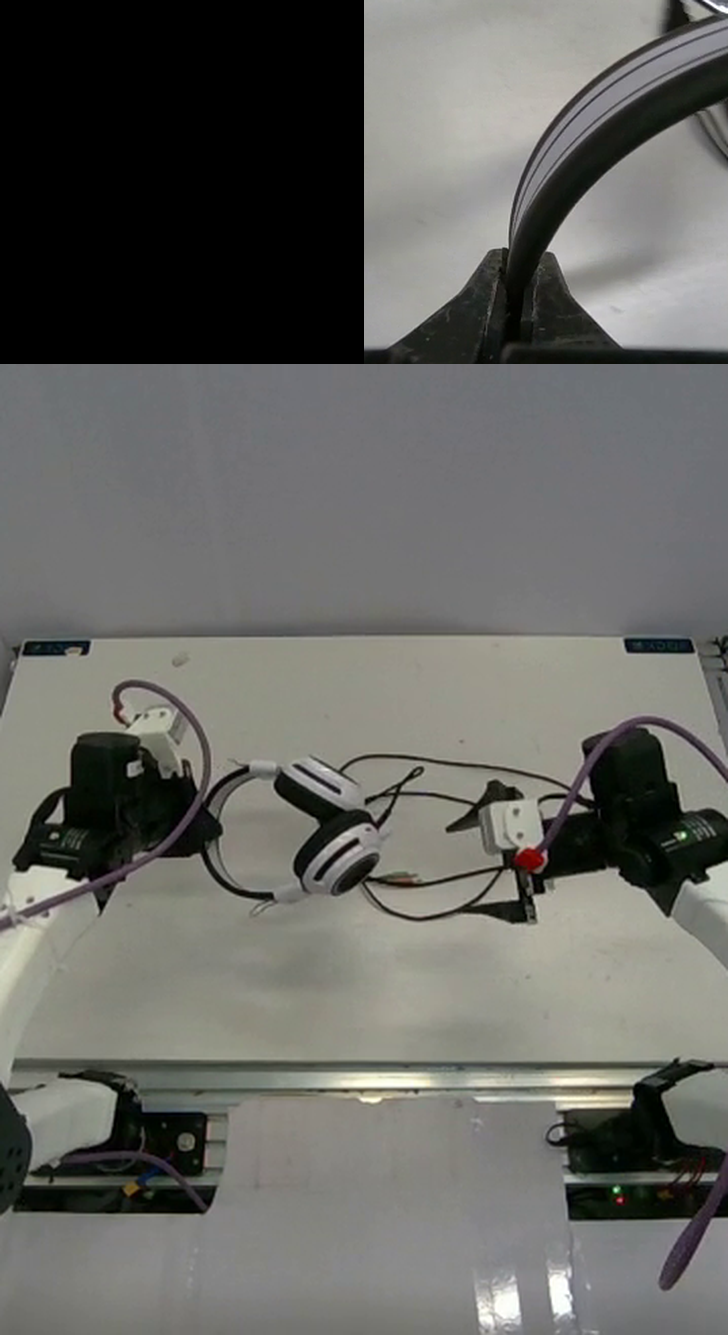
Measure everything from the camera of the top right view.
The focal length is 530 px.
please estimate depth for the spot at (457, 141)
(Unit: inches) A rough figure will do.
11 inches, roughly.

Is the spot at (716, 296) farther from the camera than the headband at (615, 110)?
Yes.

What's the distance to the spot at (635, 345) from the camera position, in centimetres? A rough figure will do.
31 centimetres, roughly.

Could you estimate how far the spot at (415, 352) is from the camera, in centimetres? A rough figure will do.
It's 8 centimetres away.

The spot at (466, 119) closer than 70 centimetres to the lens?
Yes.

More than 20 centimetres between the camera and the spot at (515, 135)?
Yes.

